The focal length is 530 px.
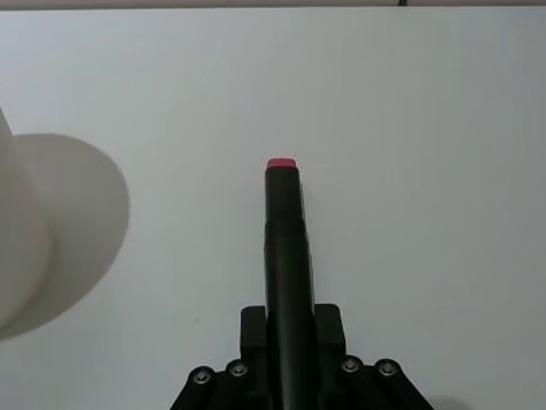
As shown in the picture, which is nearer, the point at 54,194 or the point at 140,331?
the point at 140,331

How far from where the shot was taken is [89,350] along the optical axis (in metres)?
0.196

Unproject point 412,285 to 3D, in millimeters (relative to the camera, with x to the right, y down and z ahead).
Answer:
(53, 30, 203)

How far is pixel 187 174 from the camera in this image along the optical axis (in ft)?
0.742

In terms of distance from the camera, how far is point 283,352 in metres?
0.158

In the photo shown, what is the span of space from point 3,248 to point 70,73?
0.403 ft

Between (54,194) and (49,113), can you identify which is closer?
(54,194)

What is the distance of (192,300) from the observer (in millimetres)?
203

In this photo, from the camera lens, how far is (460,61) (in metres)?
0.254

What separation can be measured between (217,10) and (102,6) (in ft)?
0.206

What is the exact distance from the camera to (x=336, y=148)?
23.2cm

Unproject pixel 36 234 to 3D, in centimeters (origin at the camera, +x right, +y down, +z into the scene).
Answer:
(-8.2, 1.0, 18.6)

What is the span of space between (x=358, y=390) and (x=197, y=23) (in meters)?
0.205

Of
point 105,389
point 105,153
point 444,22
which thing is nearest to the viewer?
point 105,389

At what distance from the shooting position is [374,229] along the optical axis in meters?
0.214

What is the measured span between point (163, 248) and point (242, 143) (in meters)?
0.057

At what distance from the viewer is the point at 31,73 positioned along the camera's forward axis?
25.6 centimetres

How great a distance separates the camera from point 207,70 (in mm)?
253

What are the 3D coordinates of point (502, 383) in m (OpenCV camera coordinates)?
(0.079, 0.061, 0.186)

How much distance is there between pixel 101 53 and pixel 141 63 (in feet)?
0.078

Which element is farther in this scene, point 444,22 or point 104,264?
point 444,22

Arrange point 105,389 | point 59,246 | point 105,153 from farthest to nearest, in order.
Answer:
1. point 105,153
2. point 59,246
3. point 105,389

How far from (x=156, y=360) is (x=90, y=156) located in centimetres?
9.3
